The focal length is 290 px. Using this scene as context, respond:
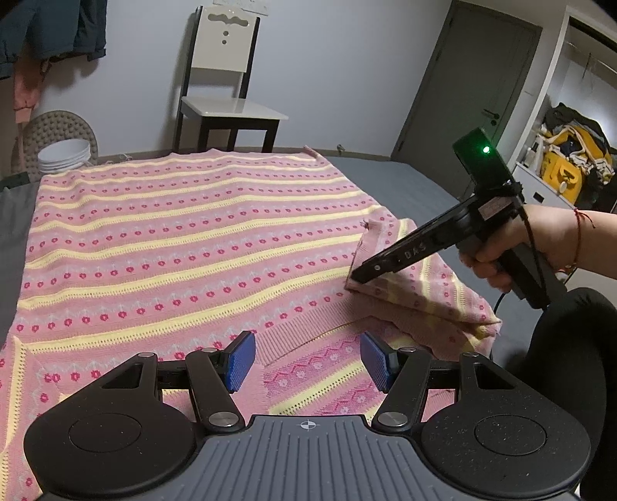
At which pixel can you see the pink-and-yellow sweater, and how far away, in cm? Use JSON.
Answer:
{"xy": [173, 246], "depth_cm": 26.3}

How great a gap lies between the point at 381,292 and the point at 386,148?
8.294ft

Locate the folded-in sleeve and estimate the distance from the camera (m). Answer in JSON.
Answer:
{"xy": [415, 285], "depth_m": 0.299}

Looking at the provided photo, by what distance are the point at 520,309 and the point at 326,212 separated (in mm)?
358

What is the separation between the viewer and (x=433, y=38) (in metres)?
1.822

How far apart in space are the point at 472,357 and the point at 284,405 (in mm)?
136

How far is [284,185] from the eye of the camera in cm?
42.2

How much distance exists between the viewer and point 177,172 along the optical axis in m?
0.368

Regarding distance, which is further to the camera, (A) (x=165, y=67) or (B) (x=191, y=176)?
(A) (x=165, y=67)

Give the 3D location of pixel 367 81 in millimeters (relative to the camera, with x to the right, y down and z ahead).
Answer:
(436, -1403, 1843)

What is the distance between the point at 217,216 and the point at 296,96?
5.515 ft

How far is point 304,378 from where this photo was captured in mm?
208

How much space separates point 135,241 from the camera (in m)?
0.249

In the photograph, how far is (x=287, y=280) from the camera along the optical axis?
27.6cm

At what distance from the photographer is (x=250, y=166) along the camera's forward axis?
1.424ft

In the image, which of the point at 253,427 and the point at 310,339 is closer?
the point at 253,427

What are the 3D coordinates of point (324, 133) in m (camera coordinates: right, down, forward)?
(0.115, -0.984, 1.982)

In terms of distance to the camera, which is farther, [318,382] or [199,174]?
[199,174]

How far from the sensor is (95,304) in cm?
18.6
